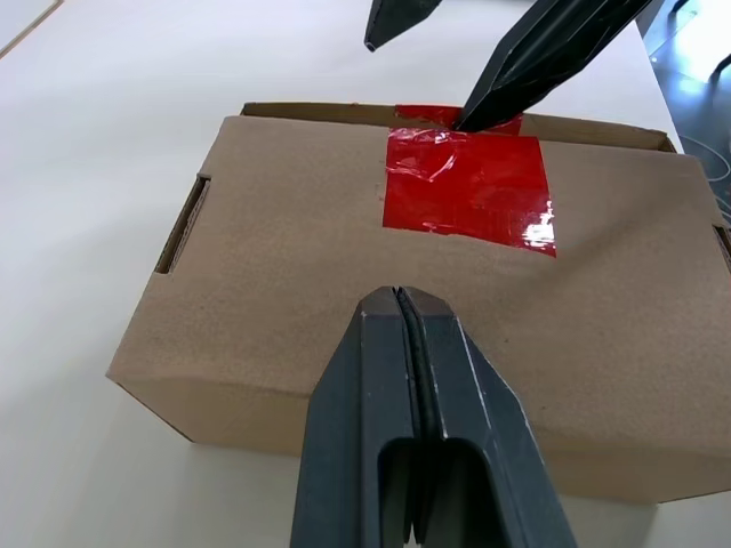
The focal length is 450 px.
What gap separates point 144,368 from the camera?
97 millimetres

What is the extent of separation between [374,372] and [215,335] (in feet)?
0.169

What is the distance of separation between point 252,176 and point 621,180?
10.6 centimetres

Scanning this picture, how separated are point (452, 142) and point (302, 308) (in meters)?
0.070

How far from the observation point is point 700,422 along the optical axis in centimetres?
8.9

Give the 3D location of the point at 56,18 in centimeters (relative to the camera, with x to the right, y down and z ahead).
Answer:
(-21.3, -17.9, 30.5)

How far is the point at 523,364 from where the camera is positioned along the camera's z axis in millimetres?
96

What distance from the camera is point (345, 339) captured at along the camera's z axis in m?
0.075

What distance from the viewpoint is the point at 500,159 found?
0.130m

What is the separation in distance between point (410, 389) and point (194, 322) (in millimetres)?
61

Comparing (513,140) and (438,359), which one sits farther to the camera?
(513,140)

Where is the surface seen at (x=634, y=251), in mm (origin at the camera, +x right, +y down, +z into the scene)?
(69, -6, 112)

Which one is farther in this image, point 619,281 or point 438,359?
point 619,281

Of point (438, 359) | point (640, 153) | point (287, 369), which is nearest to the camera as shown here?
point (438, 359)

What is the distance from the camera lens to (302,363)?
0.096 metres

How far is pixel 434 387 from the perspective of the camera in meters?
0.062

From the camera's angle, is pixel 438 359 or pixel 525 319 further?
pixel 525 319

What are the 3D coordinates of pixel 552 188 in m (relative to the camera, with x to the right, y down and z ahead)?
(0.053, -0.024, 0.124)

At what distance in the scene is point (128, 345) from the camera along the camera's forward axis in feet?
0.329

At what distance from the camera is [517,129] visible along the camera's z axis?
0.145 metres

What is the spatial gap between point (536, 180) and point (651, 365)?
57mm

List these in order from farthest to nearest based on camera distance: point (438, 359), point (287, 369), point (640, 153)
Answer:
point (640, 153)
point (287, 369)
point (438, 359)

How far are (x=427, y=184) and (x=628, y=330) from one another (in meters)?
0.062
